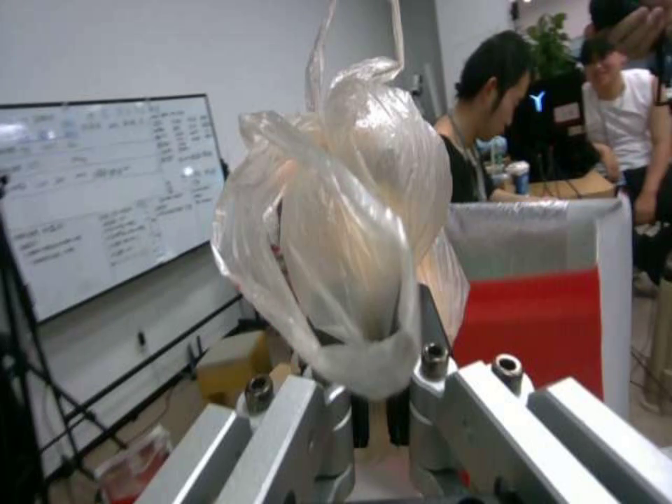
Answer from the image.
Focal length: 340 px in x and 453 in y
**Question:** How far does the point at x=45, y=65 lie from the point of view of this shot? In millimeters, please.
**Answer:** Close to 1922 mm.

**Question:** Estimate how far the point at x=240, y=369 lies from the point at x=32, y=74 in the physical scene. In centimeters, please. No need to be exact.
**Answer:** About 168 cm apart.

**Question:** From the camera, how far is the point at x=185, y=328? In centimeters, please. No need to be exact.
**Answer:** Estimated at 278 cm.

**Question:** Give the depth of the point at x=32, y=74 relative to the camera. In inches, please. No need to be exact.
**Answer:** Maybe 74 in.

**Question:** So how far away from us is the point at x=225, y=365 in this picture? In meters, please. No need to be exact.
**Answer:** It's 1.87 m away.

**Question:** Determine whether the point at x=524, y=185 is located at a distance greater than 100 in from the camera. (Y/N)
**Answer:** N.

